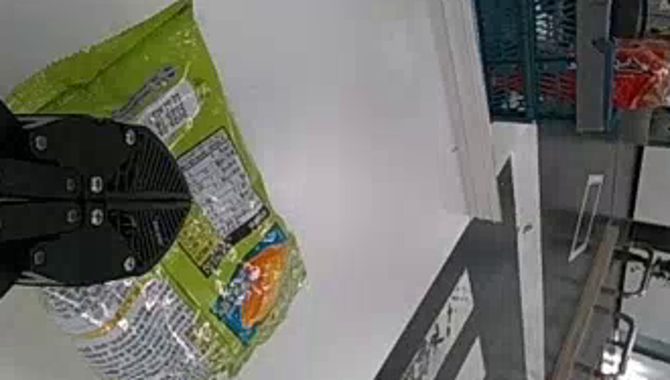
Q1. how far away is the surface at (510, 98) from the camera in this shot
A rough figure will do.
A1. 0.6m

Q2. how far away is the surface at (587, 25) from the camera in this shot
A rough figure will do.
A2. 0.5m

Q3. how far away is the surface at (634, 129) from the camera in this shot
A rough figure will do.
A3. 7.9m

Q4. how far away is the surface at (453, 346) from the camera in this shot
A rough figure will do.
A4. 2.9m

